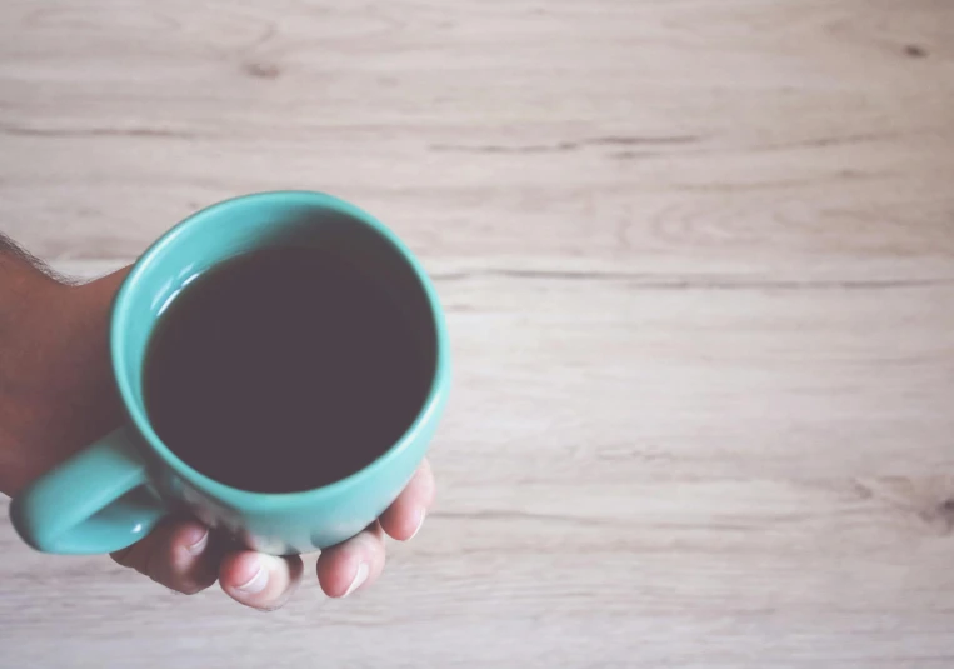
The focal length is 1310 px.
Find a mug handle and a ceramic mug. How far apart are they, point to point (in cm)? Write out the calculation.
Mug handle: at (89, 502), depth: about 34.1 cm
Ceramic mug: at (160, 477), depth: about 34.7 cm
Difference in the image plane: about 1.8 cm
Depth difference = 34.7 - 34.1 = 0.6 cm
Distance = sqrt(difference in the image plane^2 + depth difference^2) = sqrt(1.8^2 + 0.6^2) = 1.9 cm
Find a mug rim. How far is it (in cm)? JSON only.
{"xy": [211, 483], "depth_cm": 34.0}
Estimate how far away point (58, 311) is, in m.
0.494
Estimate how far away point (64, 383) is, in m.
0.484
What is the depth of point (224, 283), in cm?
39.2
